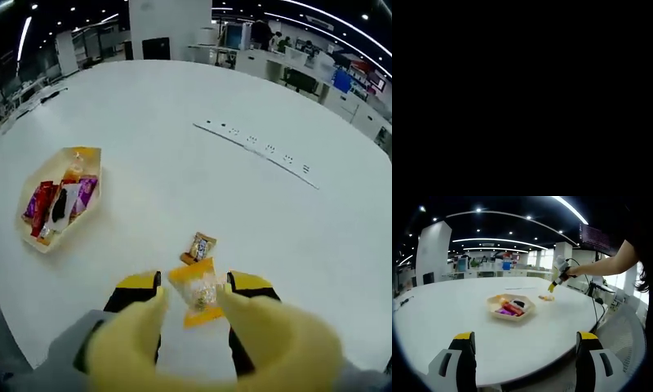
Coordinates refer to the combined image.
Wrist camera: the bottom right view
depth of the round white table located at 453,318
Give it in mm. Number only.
234
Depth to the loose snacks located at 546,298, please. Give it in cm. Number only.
51.8
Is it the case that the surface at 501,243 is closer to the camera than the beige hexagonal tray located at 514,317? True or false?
False.
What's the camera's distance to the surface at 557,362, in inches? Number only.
6.2
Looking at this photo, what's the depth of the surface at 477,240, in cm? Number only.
400.9
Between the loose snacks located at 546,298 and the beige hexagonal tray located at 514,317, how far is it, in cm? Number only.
29.8
